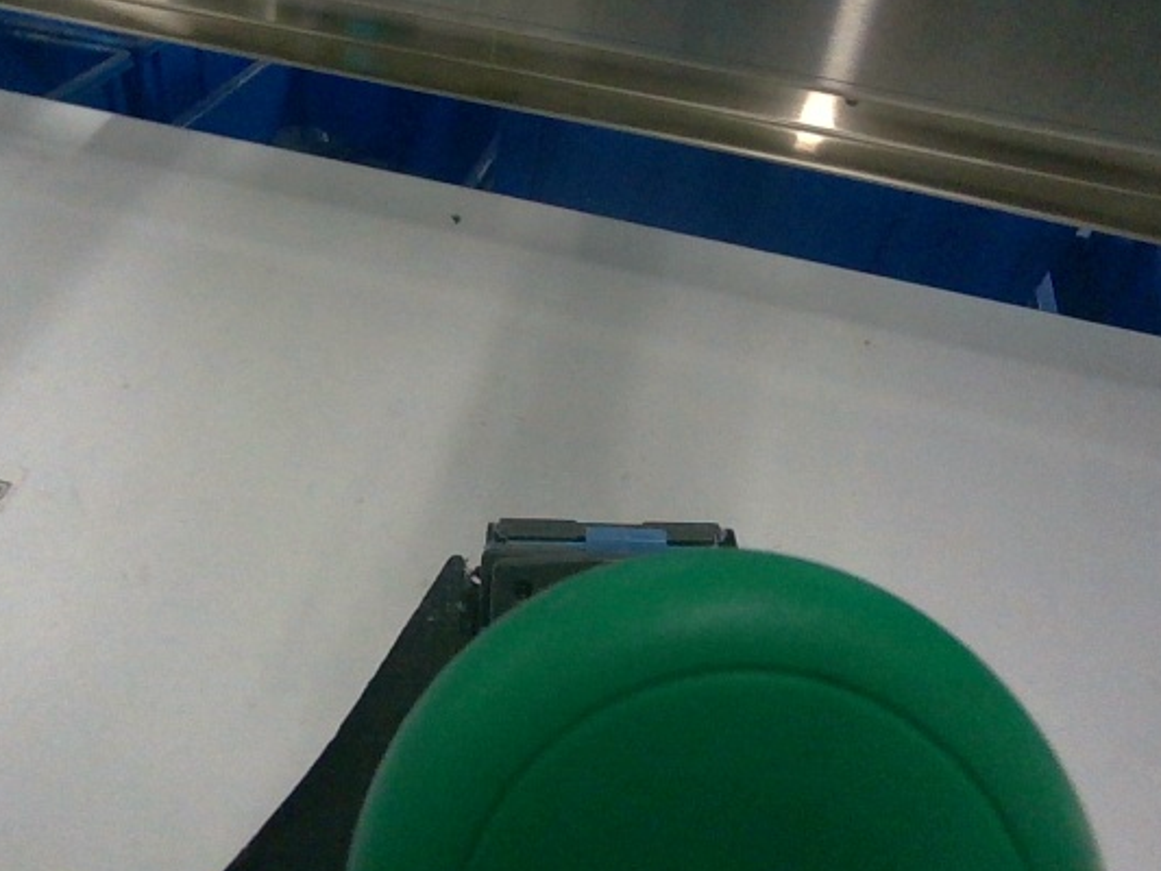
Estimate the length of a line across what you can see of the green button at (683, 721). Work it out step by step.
True size ≈ 4.8 cm
Edges: (404, 721), (1033, 721)
Size in the image = 1033 − 404 = 629 px
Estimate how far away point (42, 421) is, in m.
0.359
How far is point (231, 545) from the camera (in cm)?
32.5
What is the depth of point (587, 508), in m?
0.339
